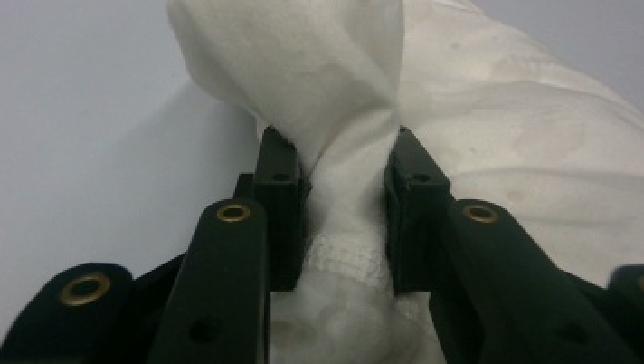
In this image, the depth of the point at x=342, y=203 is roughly 4 inches.
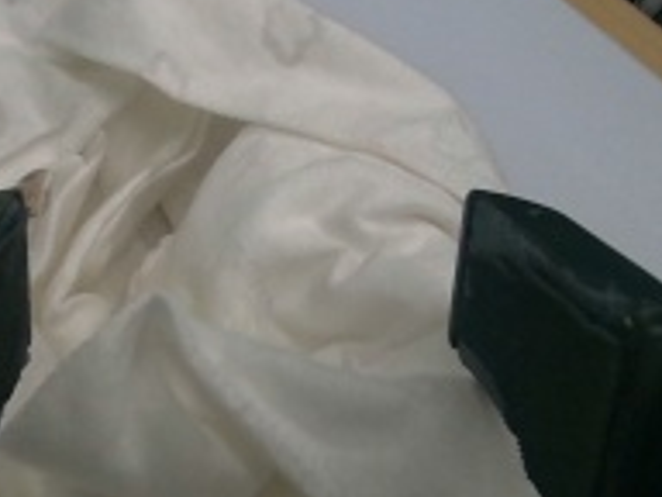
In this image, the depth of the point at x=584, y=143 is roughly 13 inches.
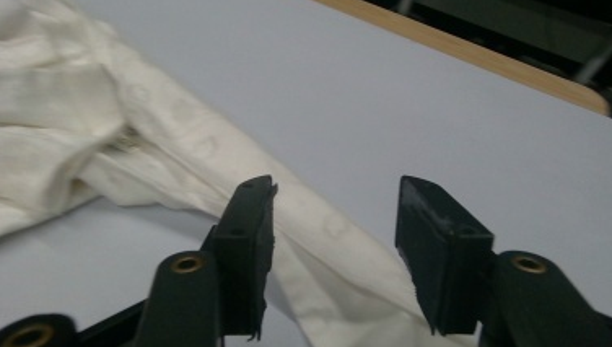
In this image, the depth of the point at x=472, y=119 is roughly 11 inches.
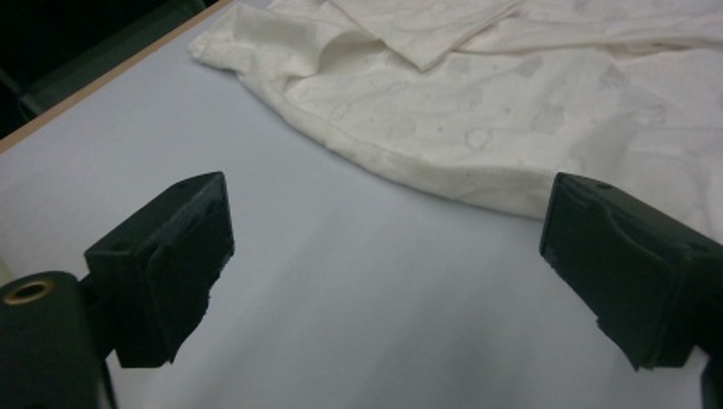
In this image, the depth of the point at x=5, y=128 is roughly 51 inches.
